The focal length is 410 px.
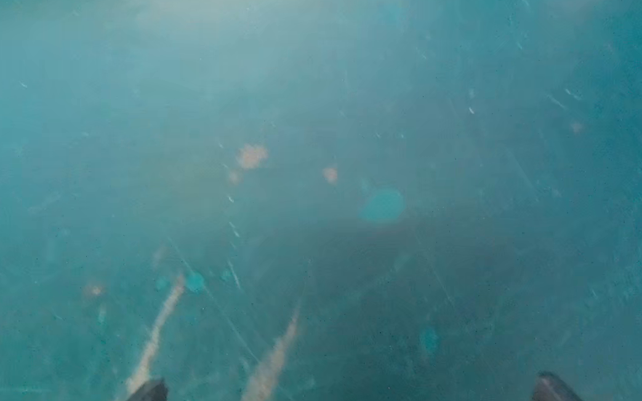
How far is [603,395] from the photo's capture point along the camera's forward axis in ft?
0.473

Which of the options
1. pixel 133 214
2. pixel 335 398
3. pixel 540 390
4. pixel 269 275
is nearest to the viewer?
pixel 540 390

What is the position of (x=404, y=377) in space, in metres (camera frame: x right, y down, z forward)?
(0.031, 0.060, 0.156)

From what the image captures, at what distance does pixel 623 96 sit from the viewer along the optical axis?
18.9 cm

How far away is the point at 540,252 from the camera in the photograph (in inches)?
6.53

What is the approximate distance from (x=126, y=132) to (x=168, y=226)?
0.200 ft

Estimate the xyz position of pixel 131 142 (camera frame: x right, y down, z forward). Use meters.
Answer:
(-0.097, -0.029, 0.218)

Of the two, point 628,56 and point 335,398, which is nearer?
point 335,398

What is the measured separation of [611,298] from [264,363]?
134 mm

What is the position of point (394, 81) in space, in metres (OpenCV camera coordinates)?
(0.039, -0.059, 0.211)

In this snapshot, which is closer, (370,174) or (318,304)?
(318,304)

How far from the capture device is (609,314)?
0.153 meters

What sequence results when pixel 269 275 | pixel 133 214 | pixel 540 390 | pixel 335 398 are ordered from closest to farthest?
1. pixel 540 390
2. pixel 335 398
3. pixel 269 275
4. pixel 133 214

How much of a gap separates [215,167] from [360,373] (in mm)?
110

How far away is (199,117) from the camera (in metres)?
0.218

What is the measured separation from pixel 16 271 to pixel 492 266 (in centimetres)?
20.7

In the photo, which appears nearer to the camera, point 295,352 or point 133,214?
point 295,352

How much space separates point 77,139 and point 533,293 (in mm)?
229

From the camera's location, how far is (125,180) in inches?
8.21

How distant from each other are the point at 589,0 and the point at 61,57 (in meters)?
0.308

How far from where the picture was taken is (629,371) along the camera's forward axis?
146 mm

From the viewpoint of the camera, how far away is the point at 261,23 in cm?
24.1

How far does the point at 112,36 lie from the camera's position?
0.830ft
